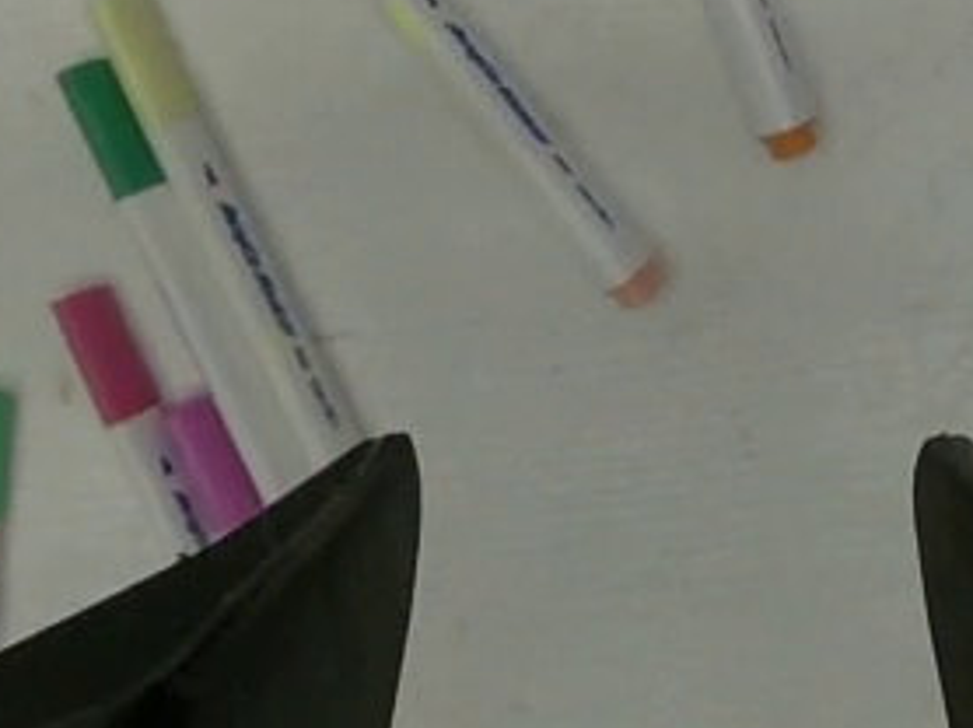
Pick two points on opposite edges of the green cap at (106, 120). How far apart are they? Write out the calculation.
Physical size ≈ 2.9 cm
Edges: (81, 65), (138, 189)
Size in pixels = √((138 − 81)² + (189 − 65)²) = 136 px
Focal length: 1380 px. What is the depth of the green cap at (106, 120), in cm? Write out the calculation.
Depth = focal length × physical size ÷ size in pixels = 1380 × 2.9 ÷ 136 = 29.4 cm
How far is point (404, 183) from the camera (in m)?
0.305
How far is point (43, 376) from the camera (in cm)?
31.4
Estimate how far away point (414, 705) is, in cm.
32.7
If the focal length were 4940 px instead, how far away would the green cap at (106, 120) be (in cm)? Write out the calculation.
Depth = focal length × physical size ÷ size in pixels = 4940 × 2.9 ÷ 136 = 105.3 cm
